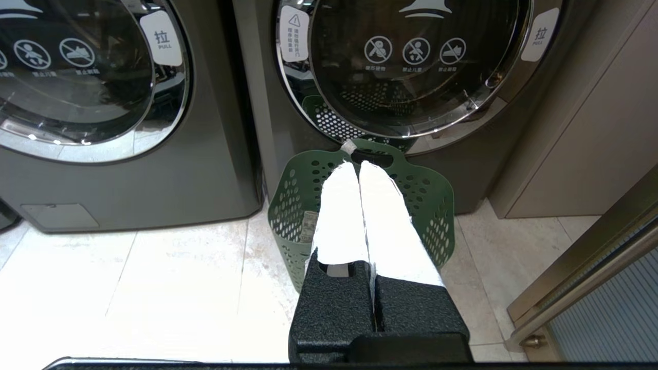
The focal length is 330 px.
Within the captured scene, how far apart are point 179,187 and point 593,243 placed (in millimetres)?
941

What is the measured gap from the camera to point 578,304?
25.87 inches

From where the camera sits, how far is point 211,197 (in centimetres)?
94.4

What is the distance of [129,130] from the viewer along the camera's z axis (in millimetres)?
734

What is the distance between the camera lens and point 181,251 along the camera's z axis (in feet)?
3.186

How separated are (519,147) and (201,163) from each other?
0.854 m

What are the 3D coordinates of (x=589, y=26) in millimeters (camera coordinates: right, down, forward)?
(532, -323, 682)

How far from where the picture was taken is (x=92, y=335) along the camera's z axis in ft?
2.658

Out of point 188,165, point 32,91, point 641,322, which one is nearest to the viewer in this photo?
point 641,322

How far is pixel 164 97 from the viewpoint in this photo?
69.3 centimetres

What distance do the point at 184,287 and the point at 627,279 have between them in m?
0.962

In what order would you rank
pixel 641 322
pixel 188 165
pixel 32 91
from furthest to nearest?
pixel 188 165
pixel 32 91
pixel 641 322

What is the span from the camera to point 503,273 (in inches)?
37.32

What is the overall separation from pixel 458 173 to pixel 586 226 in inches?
20.97

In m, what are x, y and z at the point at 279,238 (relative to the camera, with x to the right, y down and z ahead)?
(-0.098, 0.104, 0.653)

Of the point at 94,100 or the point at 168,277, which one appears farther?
the point at 168,277

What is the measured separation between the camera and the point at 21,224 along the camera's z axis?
1.021 meters

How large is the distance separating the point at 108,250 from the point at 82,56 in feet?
1.903

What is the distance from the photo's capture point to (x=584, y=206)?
104.9 centimetres

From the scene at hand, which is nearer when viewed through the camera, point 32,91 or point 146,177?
point 32,91

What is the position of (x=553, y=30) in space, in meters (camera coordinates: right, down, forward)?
(0.426, -0.293, 0.632)

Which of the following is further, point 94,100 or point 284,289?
point 284,289

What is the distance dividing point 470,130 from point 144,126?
0.738 m
